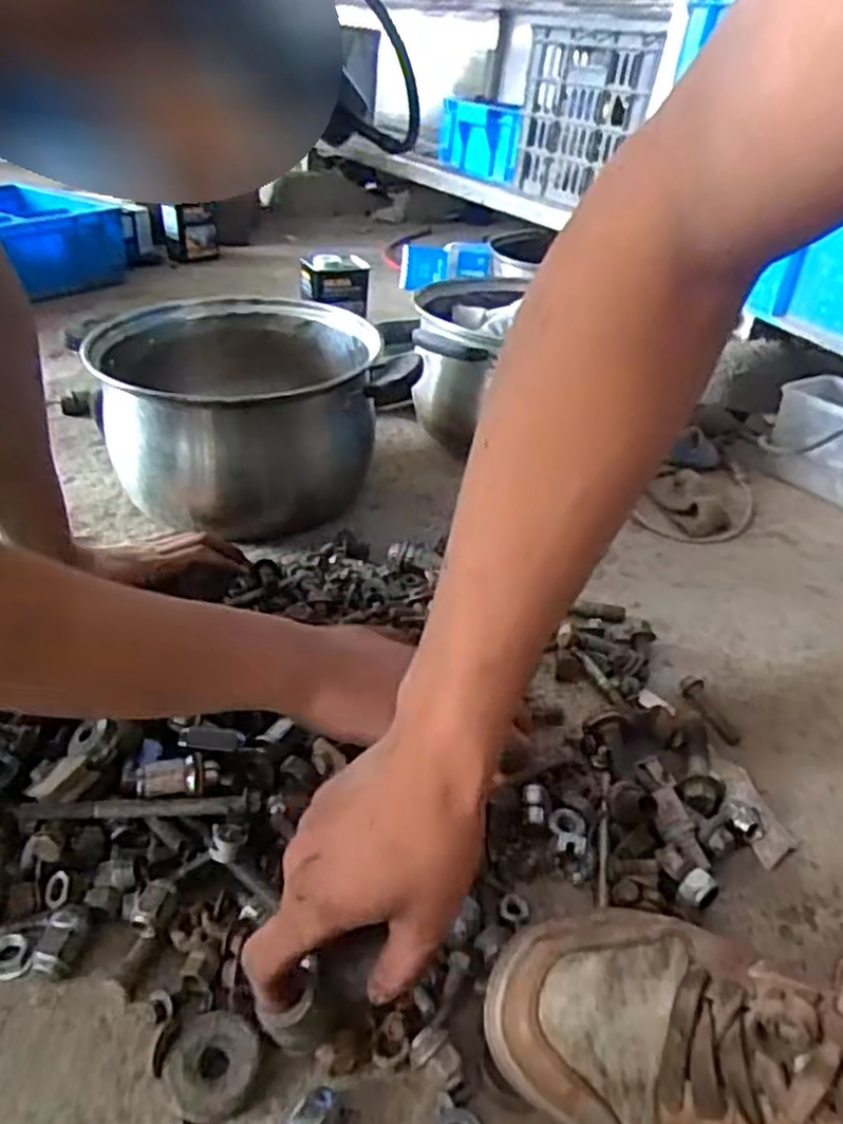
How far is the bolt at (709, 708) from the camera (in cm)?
59.3
